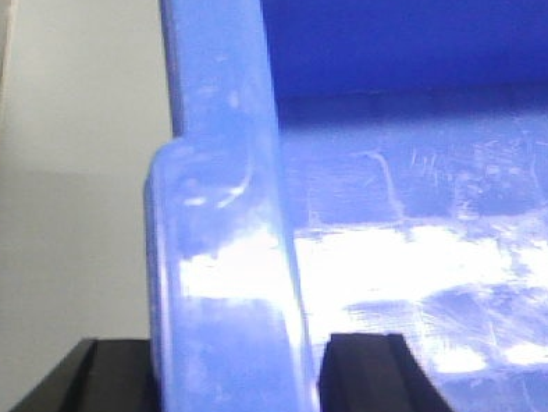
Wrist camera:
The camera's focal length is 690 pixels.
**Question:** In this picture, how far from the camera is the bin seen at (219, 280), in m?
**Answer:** 0.107 meters

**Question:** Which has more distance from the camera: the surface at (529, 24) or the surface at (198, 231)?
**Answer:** the surface at (529, 24)

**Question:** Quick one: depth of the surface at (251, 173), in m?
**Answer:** 0.099 meters

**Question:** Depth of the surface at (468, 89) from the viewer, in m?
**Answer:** 0.311 meters

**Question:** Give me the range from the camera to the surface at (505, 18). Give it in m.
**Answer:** 0.300 meters

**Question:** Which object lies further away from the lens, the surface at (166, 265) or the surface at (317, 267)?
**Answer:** the surface at (317, 267)

